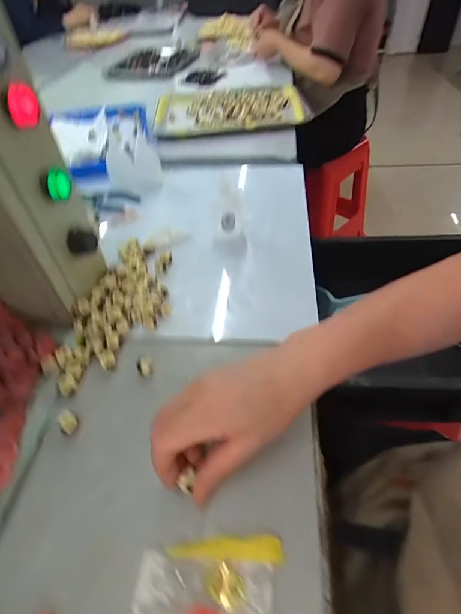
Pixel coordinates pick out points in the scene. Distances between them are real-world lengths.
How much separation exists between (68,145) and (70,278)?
550 millimetres

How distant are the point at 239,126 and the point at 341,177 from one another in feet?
2.596

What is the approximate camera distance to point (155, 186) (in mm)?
610

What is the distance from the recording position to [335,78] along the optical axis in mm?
974

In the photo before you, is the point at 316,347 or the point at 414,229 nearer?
the point at 316,347

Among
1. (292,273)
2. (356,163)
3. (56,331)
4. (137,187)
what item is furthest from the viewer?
(356,163)

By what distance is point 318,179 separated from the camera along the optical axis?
1.406m

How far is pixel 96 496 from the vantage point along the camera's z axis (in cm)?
27.1

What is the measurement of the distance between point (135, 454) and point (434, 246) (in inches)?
31.73

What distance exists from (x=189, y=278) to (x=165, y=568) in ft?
0.976

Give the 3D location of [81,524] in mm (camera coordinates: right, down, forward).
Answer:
(-111, 161, 261)

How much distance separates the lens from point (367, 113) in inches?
46.75

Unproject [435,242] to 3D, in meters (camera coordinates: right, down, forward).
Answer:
(0.469, -0.148, 0.805)

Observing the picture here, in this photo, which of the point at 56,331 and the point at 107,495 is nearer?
the point at 107,495

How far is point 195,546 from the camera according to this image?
249mm

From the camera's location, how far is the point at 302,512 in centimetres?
26.8

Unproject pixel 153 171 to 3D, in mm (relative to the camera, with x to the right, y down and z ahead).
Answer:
(-136, -239, 622)

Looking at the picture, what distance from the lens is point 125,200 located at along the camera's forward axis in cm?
57.8

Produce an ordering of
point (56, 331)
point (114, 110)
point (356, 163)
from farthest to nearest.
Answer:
point (356, 163) > point (114, 110) > point (56, 331)

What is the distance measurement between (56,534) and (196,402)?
0.470 feet

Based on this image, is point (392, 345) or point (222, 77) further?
point (222, 77)

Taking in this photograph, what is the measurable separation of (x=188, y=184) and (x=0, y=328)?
1.264 ft

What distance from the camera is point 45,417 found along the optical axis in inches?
12.64
